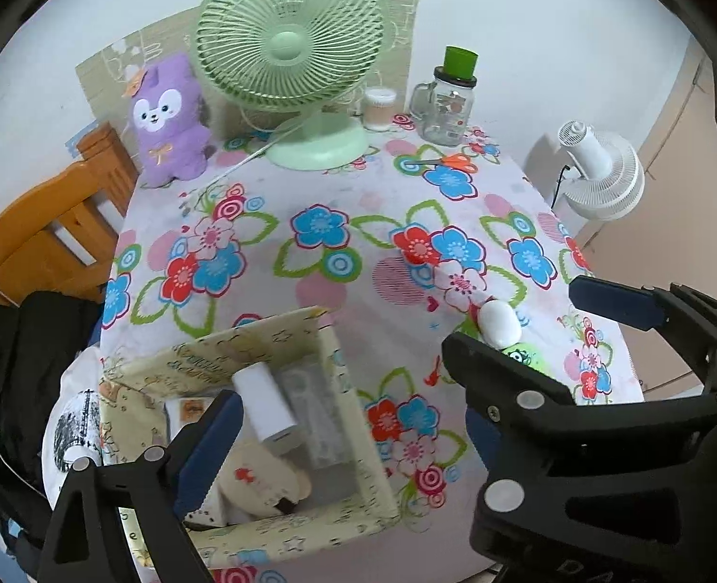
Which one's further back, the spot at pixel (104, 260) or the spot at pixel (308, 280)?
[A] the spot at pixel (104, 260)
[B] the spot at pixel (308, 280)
A
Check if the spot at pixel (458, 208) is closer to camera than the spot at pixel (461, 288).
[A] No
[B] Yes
A
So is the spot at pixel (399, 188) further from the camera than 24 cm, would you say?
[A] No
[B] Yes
B
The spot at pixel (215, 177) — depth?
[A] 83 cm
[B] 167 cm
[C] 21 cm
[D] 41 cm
D
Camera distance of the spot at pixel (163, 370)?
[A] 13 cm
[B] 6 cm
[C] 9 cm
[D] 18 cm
D
